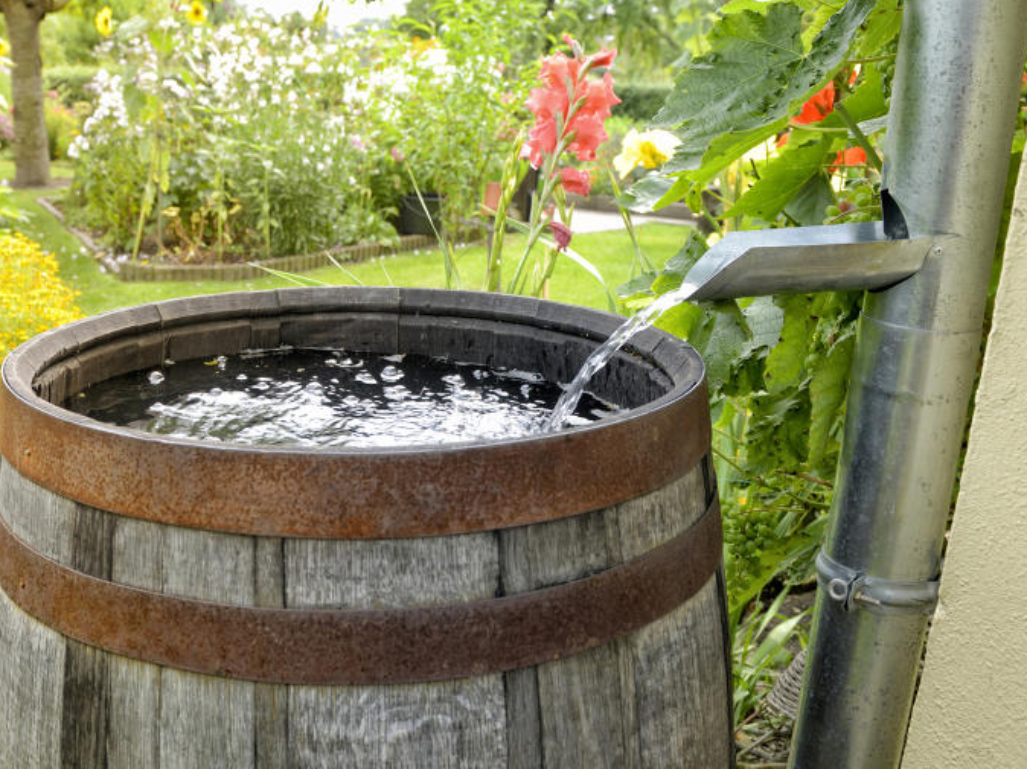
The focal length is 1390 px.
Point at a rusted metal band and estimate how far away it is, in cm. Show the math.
Position in the image: (357, 634)
Edge pixels: (22, 609), (710, 579)
Size in the image = sqrt((710 - 22)^2 + (609 - 579)^2) = 689 px
Actual size: about 56.5 cm
Distance = focal length * actual size / size in the image = 1390 * 56.5 / 689 = 114.0 cm
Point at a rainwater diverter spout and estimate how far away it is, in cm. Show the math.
Position in the image: (806, 261)
Edge pixels: (687, 273), (928, 248)
Size in the image = sqrt((928 - 687)^2 + (273 - 248)^2) = 242 px
Actual size: about 19.7 cm
Distance = focal length * actual size / size in the image = 1390 * 19.7 / 242 = 113.2 cm
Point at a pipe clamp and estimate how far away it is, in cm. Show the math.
Position in the image: (873, 590)
Edge pixels: (817, 574), (934, 603)
Size in the image = sqrt((934 - 817)^2 + (603 - 574)^2) = 121 px
Actual size: about 10.7 cm
Distance = focal length * actual size / size in the image = 1390 * 10.7 / 121 = 122.9 cm
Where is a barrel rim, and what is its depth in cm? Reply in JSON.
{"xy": [358, 471], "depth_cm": 110.4}
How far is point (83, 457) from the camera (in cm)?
117.2
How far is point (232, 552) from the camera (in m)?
1.129
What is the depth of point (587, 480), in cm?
114.5
